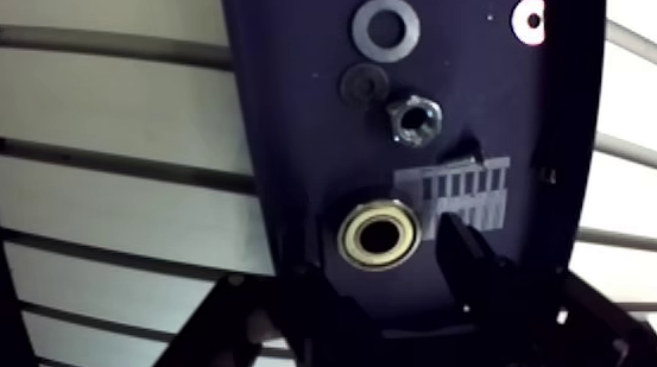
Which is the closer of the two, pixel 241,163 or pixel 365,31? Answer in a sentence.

Between pixel 241,163 and pixel 365,31, the one closer to the camera is pixel 365,31.

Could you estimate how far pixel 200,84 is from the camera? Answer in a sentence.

The depth of pixel 200,84 is 161 millimeters.

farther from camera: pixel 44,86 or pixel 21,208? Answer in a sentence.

Of pixel 44,86 and pixel 21,208, the one farther from the camera is pixel 21,208.

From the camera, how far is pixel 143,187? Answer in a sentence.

The distance between the lens and pixel 143,187 is 179 millimeters.

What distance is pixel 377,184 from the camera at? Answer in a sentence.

Pixel 377,184 sits 178 millimeters from the camera.

